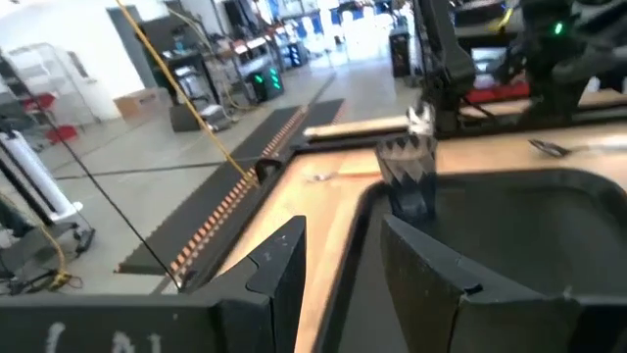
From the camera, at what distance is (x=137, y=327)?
0.115ft

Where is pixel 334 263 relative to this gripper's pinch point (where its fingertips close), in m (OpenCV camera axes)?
(0.016, 0.100, 0.344)

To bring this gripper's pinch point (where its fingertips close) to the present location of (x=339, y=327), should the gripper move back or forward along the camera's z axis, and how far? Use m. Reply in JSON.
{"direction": "forward", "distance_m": 0.248}

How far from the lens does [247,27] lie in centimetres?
501.5

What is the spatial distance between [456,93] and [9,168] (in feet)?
10.646

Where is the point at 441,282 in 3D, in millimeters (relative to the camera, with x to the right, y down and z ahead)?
(25, 21, 64)

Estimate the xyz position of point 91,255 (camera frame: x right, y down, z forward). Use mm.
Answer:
(-1698, 573, 2372)

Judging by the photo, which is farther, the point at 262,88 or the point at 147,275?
the point at 262,88

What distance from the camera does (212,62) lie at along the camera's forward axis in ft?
15.862

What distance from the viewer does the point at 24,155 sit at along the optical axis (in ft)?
8.230

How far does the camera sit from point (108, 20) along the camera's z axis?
17.048 ft

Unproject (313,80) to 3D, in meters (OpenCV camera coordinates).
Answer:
(-0.034, -1.675, 5.377)

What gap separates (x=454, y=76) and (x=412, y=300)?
2.029 feet

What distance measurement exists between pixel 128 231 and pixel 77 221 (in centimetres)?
81.6

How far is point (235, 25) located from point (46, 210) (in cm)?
359.8

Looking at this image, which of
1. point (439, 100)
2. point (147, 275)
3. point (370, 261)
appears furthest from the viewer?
point (147, 275)

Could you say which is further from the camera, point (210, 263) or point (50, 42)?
point (50, 42)

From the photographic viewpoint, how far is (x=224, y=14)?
483.4 cm

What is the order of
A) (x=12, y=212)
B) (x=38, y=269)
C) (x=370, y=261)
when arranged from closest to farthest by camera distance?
(x=370, y=261), (x=38, y=269), (x=12, y=212)

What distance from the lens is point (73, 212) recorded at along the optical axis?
2.998 m

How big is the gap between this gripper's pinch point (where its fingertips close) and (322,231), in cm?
41.8

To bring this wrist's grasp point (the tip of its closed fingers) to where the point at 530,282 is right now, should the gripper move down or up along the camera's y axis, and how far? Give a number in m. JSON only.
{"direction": "down", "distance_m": 0.096}

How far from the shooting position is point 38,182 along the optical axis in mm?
2669

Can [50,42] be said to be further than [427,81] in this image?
Yes

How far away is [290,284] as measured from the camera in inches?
2.96

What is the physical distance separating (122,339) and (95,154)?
5.832 m

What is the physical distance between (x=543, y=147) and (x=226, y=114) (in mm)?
4816
